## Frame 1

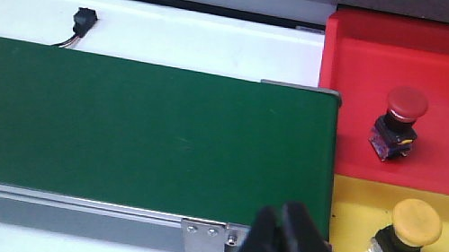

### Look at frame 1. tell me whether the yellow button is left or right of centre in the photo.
Right

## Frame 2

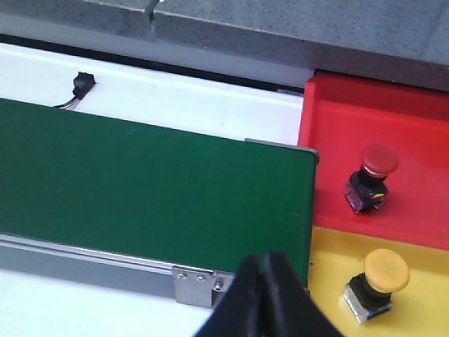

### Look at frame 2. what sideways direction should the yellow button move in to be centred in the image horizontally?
Left

